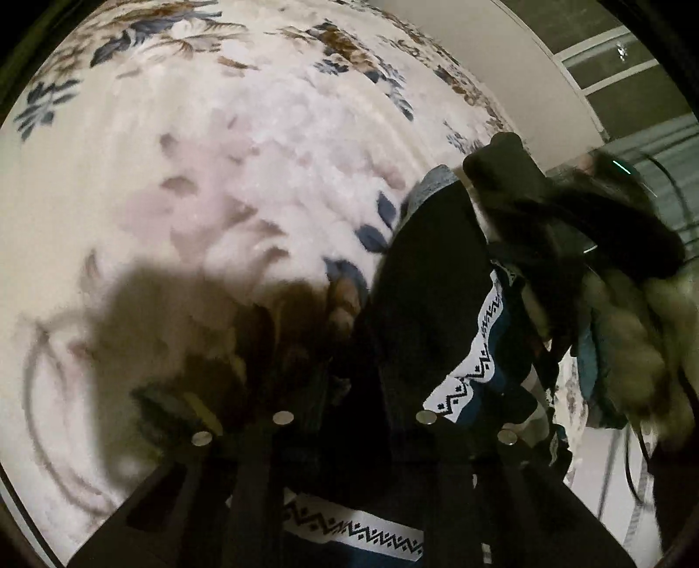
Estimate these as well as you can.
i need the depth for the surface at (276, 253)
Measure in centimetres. From the viewpoint of this photo, the surface at (276, 253) is 13.0 centimetres away.
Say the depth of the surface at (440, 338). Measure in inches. The z-distance from the camera to the surface at (440, 338) is 5.7 inches.
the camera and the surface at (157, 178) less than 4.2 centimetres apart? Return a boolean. false
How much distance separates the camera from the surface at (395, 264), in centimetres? The camera sees the surface at (395, 264) at a depth of 15.9 centimetres.
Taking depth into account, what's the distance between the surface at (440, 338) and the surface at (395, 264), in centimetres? Taking depth into account, the surface at (440, 338) and the surface at (395, 264) are 5.1 centimetres apart.
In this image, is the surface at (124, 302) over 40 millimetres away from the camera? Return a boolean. true
